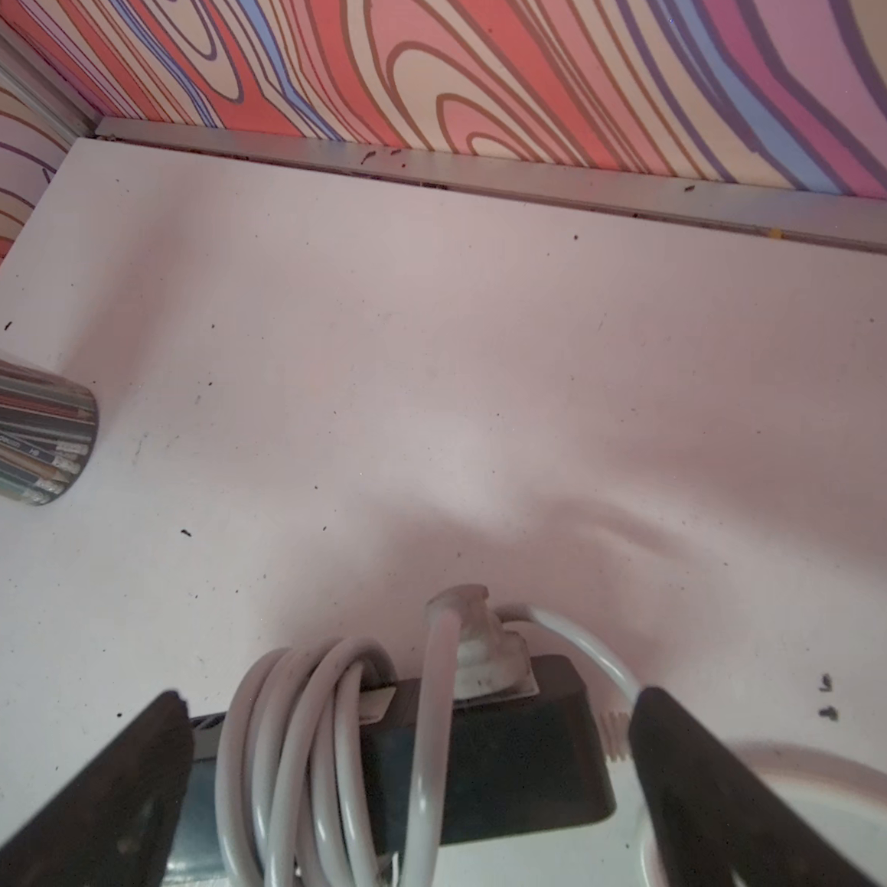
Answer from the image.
After a 40 millimetres push forward along its pointing axis, is the end effector still shy of the black power strip at (526, 761)? Write 1 for yes and 0 for no. -> 0
What side-to-side motion aligns the claw with the black power strip at (526, 761)? Report lengths in mm. A rough figure will do. -> 33 millimetres right
How far above or below the gripper's pointing line does the black power strip at (526, 761) sit in the in-hand camera? Report lengths in mm. A rough figure will do. -> 58 millimetres down
